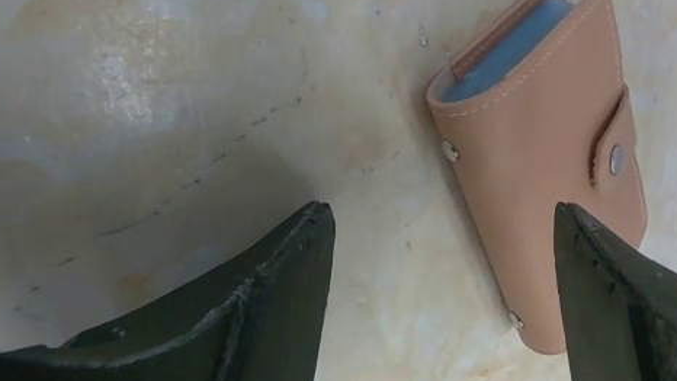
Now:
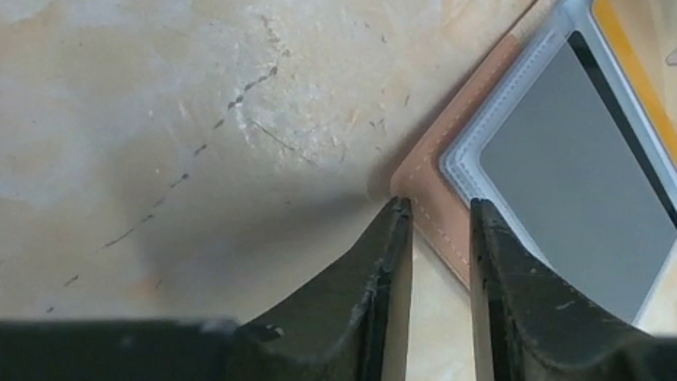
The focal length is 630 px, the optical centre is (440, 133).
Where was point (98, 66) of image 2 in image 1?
[154, 55]
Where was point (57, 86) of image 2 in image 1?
[112, 65]
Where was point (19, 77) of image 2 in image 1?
[81, 47]
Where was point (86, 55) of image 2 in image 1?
[146, 43]
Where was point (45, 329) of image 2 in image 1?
on the gripper
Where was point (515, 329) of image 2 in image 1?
on the gripper
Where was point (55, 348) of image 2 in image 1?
on the gripper
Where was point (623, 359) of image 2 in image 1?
on the gripper
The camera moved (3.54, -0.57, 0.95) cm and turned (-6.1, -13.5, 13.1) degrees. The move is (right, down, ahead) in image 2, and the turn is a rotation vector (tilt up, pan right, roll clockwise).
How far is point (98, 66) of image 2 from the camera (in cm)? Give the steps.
In image 1: (154, 55)
Lens distortion: small
Corrected for the turn = (154, 55) rotated by (6.1, 13.5, -13.1) degrees = (298, 42)
Shift in x = 298 - 98 = 200 px
Pixels from centre = 298 - 440 = -142 px
Depth = (focal length * move right - pixels from centre * move ahead) / shift = (630 * 3.54 - (-142) * 0.95) / 200 = (2230.2 - (-134.9)) / 200 = 2365.1 / 200 = 11.8 cm
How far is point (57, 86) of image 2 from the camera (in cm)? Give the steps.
In image 1: (112, 65)
Lens distortion: small
Corrected for the turn = (112, 65) rotated by (6.1, 13.5, -13.1) degrees = (266, 60)
Shift in x = 266 - 57 = 209 px
Pixels from centre = 266 - 440 = -174 px
Depth = (focal length * move right - pixels from centre * move ahead) / shift = (630 * 3.54 - (-174) * 0.95) / 209 = (2230.2 - (-165.3)) / 209 = 2395.5 / 209 = 11.5 cm
